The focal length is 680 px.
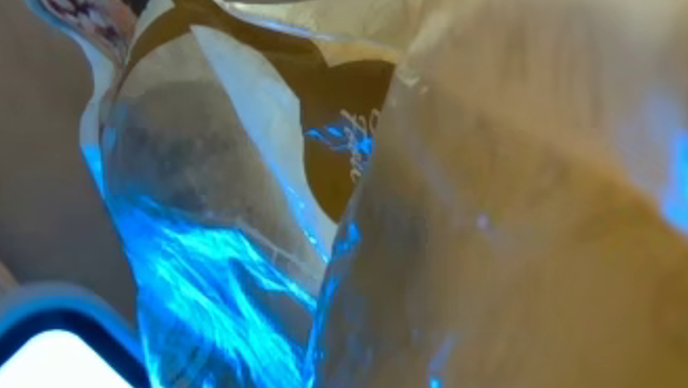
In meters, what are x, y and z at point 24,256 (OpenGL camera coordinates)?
(-0.124, -0.026, -0.292)

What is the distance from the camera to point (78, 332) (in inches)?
7.39

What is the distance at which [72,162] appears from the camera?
0.278 meters

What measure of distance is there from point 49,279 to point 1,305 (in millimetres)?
119

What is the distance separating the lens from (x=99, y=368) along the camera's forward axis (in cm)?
18.8

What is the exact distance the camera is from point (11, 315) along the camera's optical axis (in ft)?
0.593

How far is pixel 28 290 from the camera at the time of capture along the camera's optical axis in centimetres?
18.5

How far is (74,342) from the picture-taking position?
0.611 feet

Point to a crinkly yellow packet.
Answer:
(609, 259)

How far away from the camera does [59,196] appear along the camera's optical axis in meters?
0.286

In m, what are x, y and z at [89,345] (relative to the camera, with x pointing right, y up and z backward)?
(-0.065, -0.040, -0.188)

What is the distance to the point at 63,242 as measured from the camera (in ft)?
0.961
